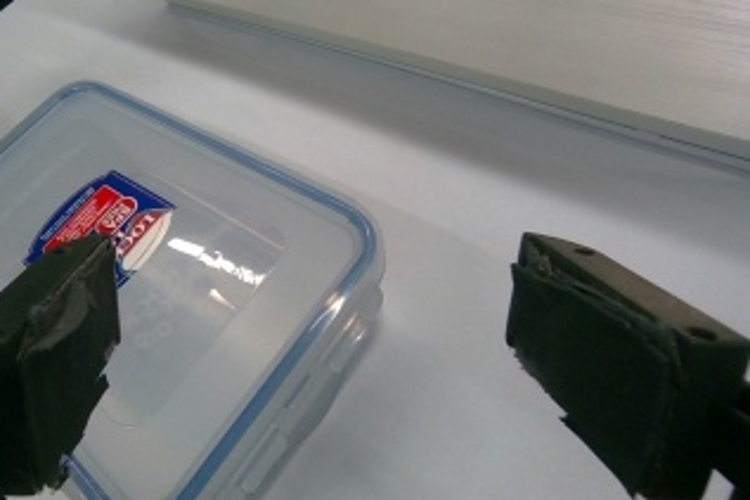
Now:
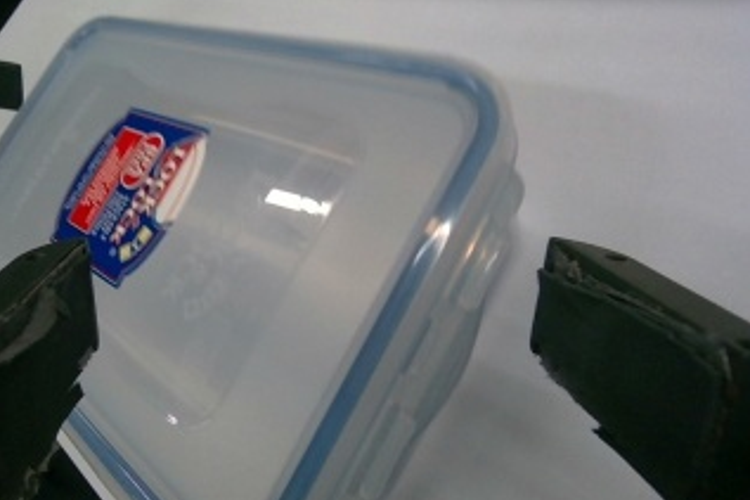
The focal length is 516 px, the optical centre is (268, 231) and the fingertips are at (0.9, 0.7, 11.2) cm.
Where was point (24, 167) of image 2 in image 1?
[2, 192]
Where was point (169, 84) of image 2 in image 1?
[147, 159]
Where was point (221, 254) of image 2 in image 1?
[171, 303]
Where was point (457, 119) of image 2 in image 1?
[350, 243]
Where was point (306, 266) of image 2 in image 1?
[234, 322]
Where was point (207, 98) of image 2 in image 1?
[175, 179]
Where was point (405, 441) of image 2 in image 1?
[278, 456]
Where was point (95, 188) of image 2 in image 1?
[71, 228]
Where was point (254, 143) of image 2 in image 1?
[208, 225]
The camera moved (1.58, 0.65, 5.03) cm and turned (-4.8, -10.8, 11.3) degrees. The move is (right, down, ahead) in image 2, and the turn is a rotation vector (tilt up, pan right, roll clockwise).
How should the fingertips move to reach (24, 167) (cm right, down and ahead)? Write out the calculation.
In image 1: (2, 192)
Lens distortion: small
Corrected for the turn = (2, 192) rotated by (4.8, 10.8, -11.3) degrees = (108, 193)
Parallax in x = 108 - 24 = 84 px
Pixels from centre = 108 - 268 = -160 px
Depth = (focal length × move right - pixels from centre × move ahead) / parallax = (516 × 1.58 - (-160) × 5.03) / 84 = (815.28 - (-804.8)) / 84 = 1620.08 / 84 = 19.3 cm
Right of the camera = (x - centre x) × depth / focal length = (24 - 268) × 19.3 / 516 = -9.1 cm
Down from the camera = (y - centre y) × depth / focal length = (167 - 231) × 19.3 / 516 = -2.4 cm
From the fingertips = (right, down, depth) - fingertips = (-9.1, -2.4, 19.3) - (0.9, 0.7, 11.2) = (-10.0, -3.1, 8.1) cm
Between the fingers? no
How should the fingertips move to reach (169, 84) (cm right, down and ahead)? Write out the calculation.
In image 1: (147, 159)
Lens distortion: small
Corrected for the turn = (147, 159) rotated by (4.8, 10.8, -11.3) degrees = (229, 133)
Parallax in x = 229 - 169 = 60 px
Pixels from centre = 229 - 268 = -39 px
Depth = (focal length × move right - pixels from centre × move ahead) / parallax = (516 × 1.58 - (-39) × 5.03) / 60 = (815.28 - (-196.17)) / 60 = 1011.45 / 60 = 16.9 cm
Right of the camera = (x - centre x) × depth / focal length = (169 - 268) × 16.9 / 516 = -3.2 cm
Down from the camera = (y - centre y) × depth / focal length = (84 - 231) × 16.9 / 516 = -4.8 cm
From the fingertips = (right, down, depth) - fingertips = (-3.2, -4.8, 16.9) - (0.9, 0.7, 11.2) = (-4.1, -5.5, 5.7) cm
Between the fingers? no
